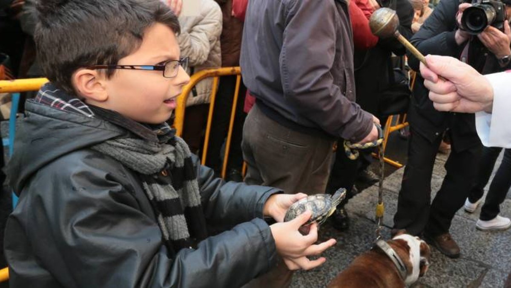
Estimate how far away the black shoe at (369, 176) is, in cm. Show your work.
Opposite edges: (356, 177), (380, 177)
Actual span across the view ≈ 26.4 cm
Apparent span = 380 - 356 = 24 px
Focal length ≈ 420 px
Depth = focal length * actual span / apparent span = 420 * 26.4 / 24 = 462.0 cm
